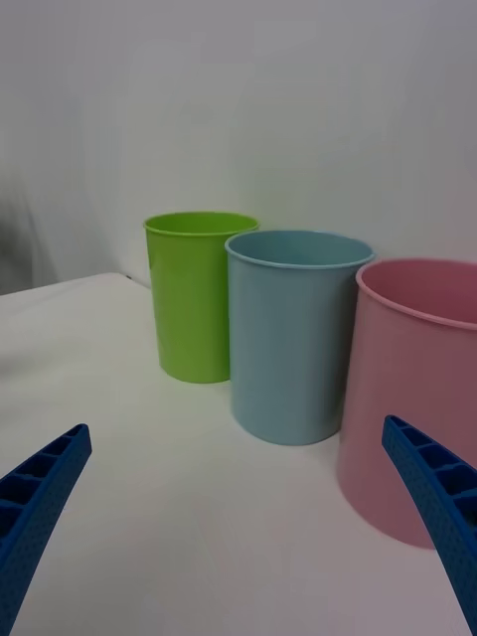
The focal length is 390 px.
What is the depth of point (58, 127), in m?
1.041
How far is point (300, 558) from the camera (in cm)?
33.6
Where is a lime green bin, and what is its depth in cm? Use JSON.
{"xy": [188, 263], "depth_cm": 49.4}
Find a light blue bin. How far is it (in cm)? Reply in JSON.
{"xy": [292, 312], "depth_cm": 38.5}
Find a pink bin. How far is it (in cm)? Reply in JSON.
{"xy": [414, 341], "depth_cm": 27.7}
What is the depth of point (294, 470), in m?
0.427
